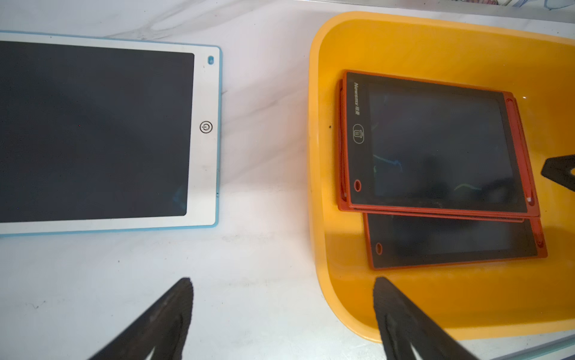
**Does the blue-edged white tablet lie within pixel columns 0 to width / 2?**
yes

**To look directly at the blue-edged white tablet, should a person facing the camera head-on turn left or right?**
right

